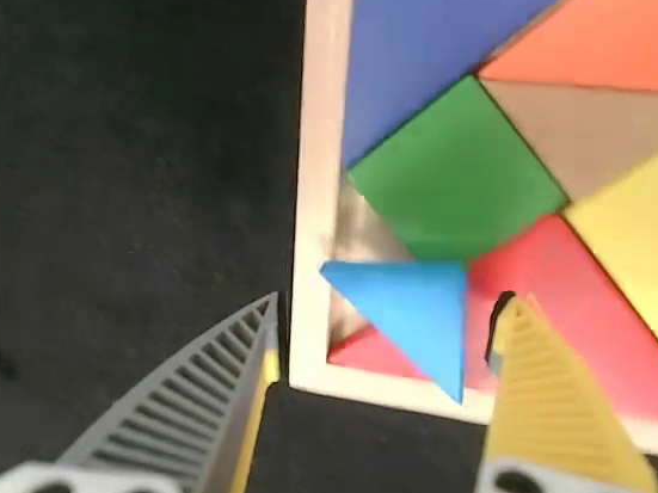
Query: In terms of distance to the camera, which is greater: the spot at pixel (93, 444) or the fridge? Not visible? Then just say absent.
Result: absent
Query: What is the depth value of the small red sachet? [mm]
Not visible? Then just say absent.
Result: absent
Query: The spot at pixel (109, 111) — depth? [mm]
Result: Approx. 140 millimeters.
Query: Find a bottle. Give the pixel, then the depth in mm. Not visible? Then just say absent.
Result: absent
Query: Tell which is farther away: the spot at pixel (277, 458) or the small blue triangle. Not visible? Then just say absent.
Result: The spot at pixel (277, 458).
